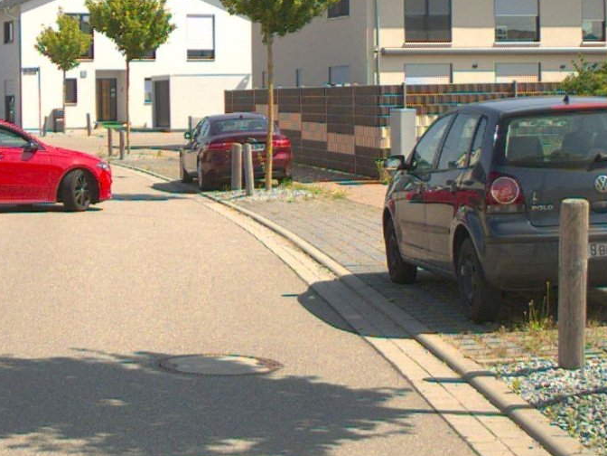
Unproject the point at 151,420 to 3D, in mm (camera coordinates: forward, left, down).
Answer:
(7231, 749, 899)

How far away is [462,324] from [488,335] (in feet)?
1.62

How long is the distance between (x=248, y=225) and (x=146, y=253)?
170 inches

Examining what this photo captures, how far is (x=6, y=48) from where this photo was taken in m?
71.7

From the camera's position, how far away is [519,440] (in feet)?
22.9

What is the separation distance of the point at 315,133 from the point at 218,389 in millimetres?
27435

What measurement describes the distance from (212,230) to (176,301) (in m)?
7.41

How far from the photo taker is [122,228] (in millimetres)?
18957

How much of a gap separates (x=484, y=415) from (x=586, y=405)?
49cm

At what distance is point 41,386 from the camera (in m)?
7.89

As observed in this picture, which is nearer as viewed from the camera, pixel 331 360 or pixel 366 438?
pixel 366 438

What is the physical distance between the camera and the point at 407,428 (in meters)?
7.17

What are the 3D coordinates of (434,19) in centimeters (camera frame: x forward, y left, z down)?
(4729, -419, -638)

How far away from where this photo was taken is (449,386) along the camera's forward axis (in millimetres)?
8101

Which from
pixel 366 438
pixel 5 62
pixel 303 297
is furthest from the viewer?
pixel 5 62

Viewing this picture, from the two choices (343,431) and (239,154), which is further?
(239,154)

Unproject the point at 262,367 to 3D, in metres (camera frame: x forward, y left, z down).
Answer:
(8.64, 0.24, 0.78)

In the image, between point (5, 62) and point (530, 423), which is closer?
point (530, 423)

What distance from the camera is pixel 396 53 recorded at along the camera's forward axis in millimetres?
46683

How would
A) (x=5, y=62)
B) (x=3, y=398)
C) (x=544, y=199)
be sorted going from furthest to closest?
(x=5, y=62) > (x=544, y=199) > (x=3, y=398)

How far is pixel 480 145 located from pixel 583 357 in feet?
6.85

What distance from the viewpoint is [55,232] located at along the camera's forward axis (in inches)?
714

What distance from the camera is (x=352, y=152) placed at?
31764 mm
